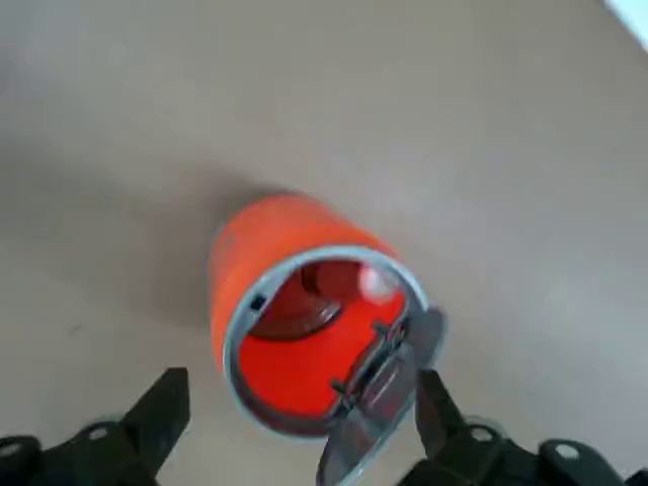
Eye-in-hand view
Sideways and up-down adjustment to point the claw at the lid in meters? Answer in JSON. Count right and down as positive.
=> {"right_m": 0.041, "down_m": 0.054}
